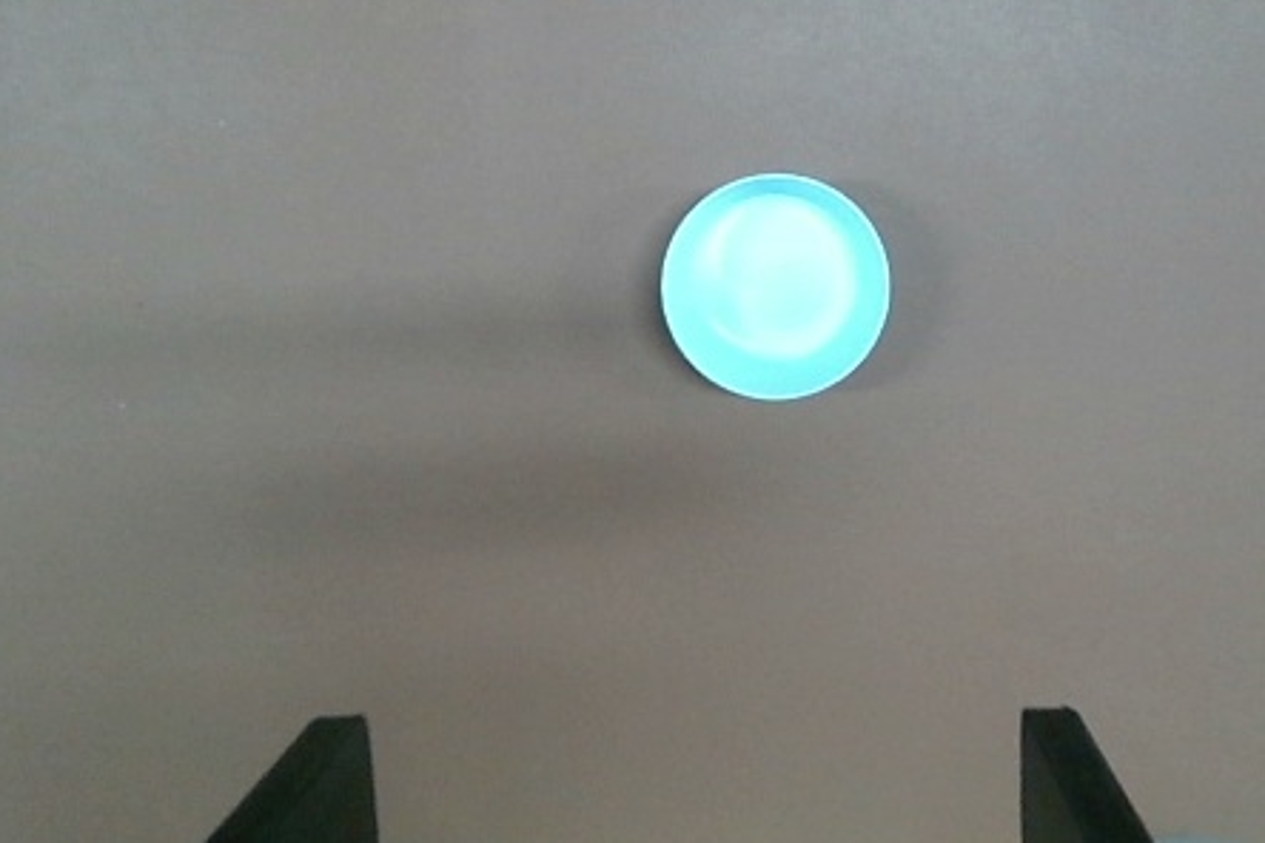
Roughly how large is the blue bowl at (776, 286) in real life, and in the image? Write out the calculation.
Real size ≈ 12.2 cm
Opposite edges: (659, 287), (890, 287)
Size in the image = 890 − 659 = 231 px
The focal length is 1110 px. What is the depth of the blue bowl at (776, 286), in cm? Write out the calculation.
Distance from the camera = focal length × real size / size in the image = 1110 × 12.2 / 231 = 58.6 cm
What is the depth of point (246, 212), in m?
0.606
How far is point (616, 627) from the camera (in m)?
0.649
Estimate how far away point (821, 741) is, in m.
0.661
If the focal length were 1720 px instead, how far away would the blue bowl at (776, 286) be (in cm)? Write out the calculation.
Distance from the camera = focal length × real size / size in the image = 1720 × 12.2 / 231 = 90.8 cm
